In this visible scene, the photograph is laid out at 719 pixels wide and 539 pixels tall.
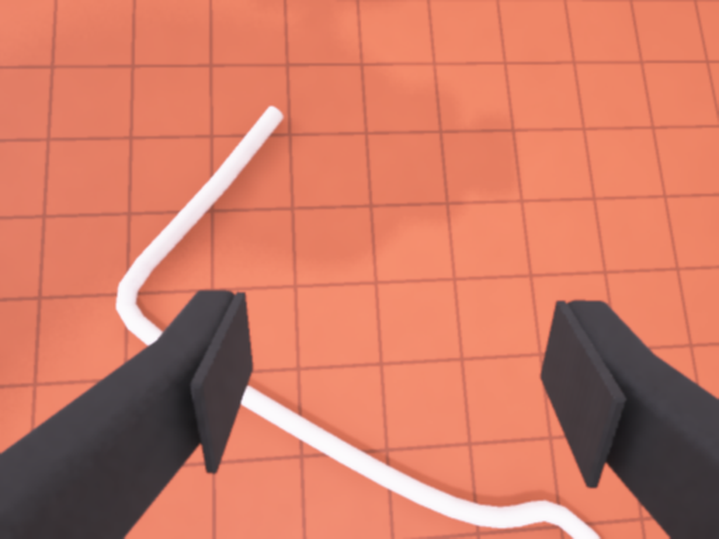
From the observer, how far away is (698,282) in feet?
0.73

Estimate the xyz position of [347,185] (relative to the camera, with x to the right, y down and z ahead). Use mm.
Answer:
(-5, -35, 218)

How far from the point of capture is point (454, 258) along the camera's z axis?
0.707ft

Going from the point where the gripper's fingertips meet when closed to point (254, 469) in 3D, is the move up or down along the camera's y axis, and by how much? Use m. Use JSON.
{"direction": "down", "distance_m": 0.061}

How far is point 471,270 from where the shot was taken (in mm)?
215

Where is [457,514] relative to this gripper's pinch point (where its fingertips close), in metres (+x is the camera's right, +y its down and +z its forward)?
(0.028, 0.076, 0.080)

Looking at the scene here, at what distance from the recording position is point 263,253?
8.25 inches

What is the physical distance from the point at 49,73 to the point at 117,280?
0.09m

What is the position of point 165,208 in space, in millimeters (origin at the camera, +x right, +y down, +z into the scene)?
(-79, -25, 210)

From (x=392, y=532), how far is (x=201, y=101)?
0.19 m

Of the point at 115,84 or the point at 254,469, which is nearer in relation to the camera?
the point at 254,469

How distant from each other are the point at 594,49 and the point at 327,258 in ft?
0.52

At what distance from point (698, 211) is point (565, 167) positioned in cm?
6.2

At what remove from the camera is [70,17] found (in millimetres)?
222

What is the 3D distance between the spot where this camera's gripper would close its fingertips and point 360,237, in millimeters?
107

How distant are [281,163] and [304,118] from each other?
2.3 centimetres

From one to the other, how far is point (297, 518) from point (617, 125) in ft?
0.70

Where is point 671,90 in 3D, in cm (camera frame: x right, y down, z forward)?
(14.4, -8.3, 23.9)

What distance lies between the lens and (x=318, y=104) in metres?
0.22

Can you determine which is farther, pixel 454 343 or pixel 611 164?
pixel 611 164

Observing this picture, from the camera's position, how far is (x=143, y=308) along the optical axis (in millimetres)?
202

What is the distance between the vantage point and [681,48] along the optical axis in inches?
9.58

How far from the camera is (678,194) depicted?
0.751 feet

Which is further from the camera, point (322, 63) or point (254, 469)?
point (322, 63)

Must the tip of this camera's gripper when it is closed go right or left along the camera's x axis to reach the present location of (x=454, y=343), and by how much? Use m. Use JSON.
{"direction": "right", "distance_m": 0.030}
